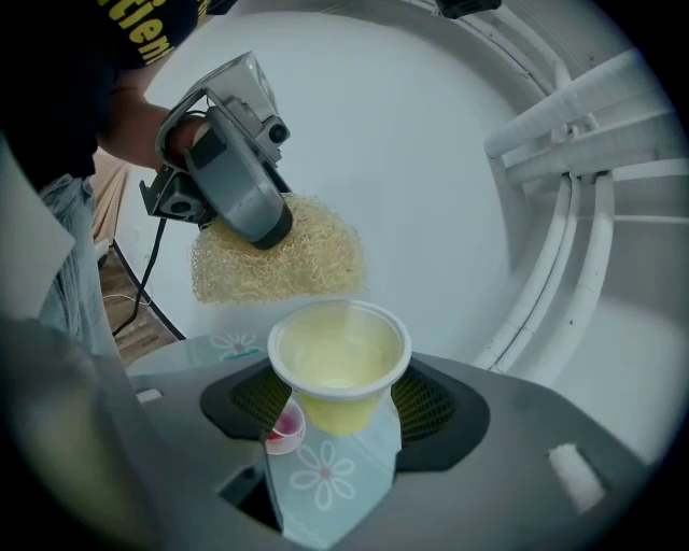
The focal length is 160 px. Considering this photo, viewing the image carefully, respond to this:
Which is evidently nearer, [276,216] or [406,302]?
[276,216]

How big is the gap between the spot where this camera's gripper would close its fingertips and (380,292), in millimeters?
621

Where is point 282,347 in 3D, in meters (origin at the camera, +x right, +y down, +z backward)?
(-0.031, 0.039, -0.078)

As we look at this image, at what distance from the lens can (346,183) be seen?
62.7cm

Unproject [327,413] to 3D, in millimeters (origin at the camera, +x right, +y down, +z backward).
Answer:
(-8, 75, -70)

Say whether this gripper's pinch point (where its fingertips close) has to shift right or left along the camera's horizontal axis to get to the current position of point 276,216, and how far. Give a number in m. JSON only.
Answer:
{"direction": "left", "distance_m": 0.020}

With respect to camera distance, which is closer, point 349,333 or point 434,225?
point 349,333

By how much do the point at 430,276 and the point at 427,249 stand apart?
12.3 centimetres

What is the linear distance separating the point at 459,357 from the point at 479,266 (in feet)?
1.621

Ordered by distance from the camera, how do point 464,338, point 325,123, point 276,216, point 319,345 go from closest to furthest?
point 276,216
point 319,345
point 325,123
point 464,338

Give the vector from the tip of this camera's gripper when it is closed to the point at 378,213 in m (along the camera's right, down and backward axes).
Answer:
(0.158, -0.303, -0.540)

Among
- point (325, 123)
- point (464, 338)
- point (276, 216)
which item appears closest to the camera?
point (276, 216)

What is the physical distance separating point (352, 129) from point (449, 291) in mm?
871

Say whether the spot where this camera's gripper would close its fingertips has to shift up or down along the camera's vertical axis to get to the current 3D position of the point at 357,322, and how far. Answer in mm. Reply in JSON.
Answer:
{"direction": "up", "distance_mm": 22}

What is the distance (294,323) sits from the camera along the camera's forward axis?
91mm

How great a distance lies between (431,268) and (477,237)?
0.306 metres

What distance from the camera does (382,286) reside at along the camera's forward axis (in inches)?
27.44

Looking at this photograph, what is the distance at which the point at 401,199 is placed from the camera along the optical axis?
635 mm

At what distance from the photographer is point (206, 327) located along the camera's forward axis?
1.977 feet

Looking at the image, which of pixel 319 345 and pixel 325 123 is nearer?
pixel 319 345

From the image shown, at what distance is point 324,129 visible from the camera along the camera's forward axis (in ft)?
1.899

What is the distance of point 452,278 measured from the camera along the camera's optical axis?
686 mm

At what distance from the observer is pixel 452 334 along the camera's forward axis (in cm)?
73.3

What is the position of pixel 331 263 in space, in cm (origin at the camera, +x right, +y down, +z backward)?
(-0.5, -0.5, -7.3)

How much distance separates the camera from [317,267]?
6.9cm

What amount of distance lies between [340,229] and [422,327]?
812 mm

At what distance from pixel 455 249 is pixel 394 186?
40.3cm
